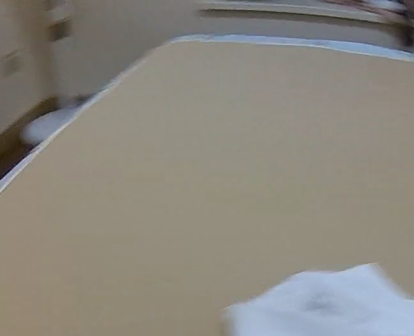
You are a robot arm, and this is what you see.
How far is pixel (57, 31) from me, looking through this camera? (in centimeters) 199cm
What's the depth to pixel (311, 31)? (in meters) 1.98m
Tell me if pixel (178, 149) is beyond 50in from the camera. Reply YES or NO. NO
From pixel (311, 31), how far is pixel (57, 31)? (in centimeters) 110cm
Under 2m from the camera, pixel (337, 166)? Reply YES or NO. YES
